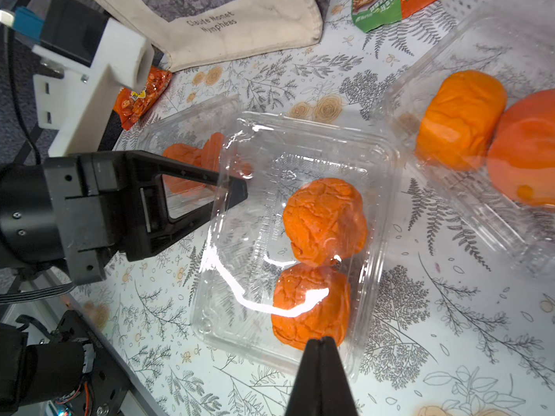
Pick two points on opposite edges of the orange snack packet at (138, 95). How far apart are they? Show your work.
Real size ~ 11.4 cm
Edges: (119, 115), (162, 70)
Apparent size = sqrt((162 - 119)**2 + (115 - 70)**2) = 62 px
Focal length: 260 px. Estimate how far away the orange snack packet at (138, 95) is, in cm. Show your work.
Distance from the camera = focal length * real size / apparent size = 260 * 11.4 / 62 = 47.8 cm
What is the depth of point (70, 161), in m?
0.15
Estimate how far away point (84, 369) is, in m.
0.34
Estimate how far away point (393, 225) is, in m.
0.25
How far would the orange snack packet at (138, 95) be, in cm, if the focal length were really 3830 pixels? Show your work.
Distance from the camera = focal length * real size / apparent size = 3830 * 11.4 / 62 = 704.2 cm
